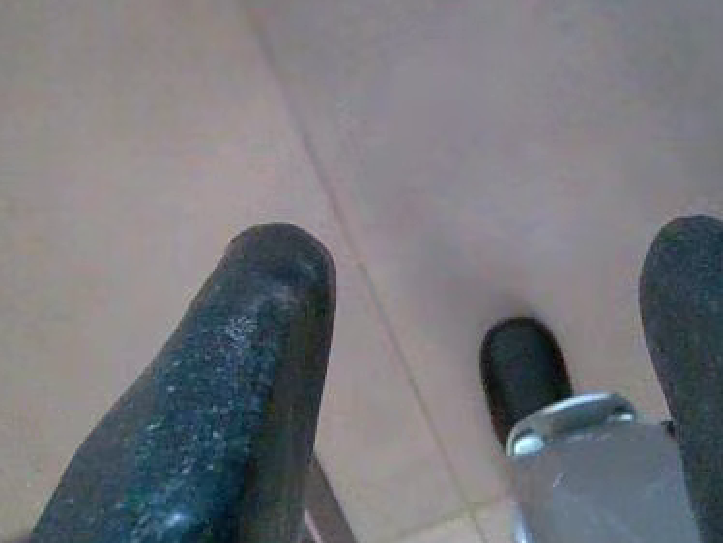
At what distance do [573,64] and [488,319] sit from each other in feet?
0.71

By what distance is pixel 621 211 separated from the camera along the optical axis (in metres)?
0.62

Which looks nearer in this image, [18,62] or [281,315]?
[281,315]

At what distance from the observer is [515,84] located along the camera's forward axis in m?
0.61

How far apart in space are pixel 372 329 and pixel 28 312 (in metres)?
0.29

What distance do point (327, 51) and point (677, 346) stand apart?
568 mm

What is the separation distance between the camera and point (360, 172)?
0.64 meters

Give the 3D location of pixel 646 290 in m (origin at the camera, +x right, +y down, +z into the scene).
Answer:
(0.037, 0.003, 0.100)

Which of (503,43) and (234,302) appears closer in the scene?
(234,302)

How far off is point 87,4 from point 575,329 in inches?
18.64

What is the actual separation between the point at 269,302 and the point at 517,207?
1.862 ft

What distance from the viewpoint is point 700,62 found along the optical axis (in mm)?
593

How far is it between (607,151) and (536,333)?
158mm

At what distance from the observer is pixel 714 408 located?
0.08m

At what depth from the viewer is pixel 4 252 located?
0.67m

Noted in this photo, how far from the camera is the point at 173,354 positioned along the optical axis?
71 mm

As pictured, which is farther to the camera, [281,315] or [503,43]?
[503,43]

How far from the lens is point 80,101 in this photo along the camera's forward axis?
648 millimetres

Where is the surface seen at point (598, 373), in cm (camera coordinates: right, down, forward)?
(19.6, 8.5, 63.8)

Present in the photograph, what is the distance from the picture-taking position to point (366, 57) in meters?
0.62

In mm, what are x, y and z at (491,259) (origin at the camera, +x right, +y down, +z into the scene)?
(106, -10, 634)
